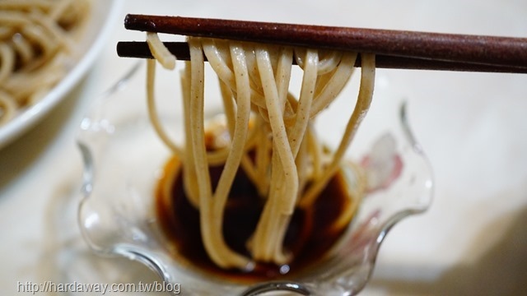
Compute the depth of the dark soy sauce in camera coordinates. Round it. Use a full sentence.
The range from the camera to the dark soy sauce is 33 cm.
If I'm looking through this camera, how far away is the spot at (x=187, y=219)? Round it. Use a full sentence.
The distance between the camera and the spot at (x=187, y=219) comes out to 33 cm.
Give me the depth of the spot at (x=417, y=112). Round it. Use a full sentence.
The spot at (x=417, y=112) lies at roughly 36 cm from the camera.
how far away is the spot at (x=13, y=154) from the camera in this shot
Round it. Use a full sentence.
In this image, the depth of the spot at (x=13, y=154) is roughly 34 cm.
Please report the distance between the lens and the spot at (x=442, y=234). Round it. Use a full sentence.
The camera sees the spot at (x=442, y=234) at a depth of 31 cm.
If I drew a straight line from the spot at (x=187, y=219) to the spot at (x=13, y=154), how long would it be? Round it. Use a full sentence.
The direct distance between the spot at (x=187, y=219) and the spot at (x=13, y=154) works out to 8 cm.
